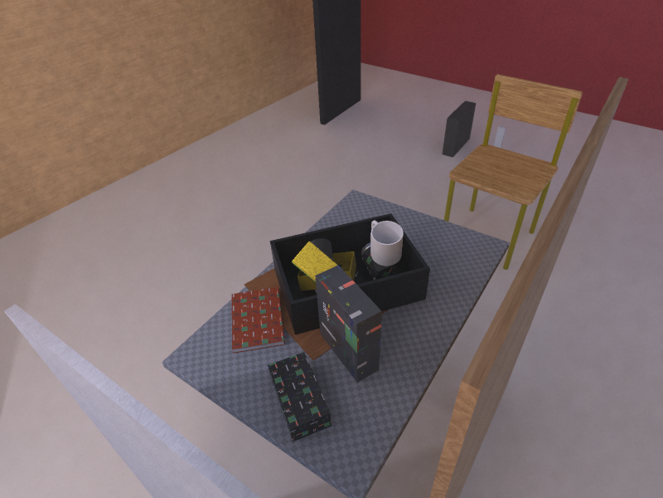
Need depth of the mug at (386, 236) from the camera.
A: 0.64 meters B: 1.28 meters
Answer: B
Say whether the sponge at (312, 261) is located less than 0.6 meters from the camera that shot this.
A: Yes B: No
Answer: B
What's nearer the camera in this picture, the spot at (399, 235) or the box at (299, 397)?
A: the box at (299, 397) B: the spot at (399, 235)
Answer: A
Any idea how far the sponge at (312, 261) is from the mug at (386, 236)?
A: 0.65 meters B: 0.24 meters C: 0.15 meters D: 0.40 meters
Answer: B
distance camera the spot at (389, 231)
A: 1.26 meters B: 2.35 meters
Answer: A
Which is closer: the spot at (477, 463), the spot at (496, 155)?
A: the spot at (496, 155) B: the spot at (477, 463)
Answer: B
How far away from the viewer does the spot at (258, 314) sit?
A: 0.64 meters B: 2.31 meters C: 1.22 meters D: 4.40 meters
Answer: C
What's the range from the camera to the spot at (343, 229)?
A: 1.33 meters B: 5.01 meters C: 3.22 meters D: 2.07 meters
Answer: A
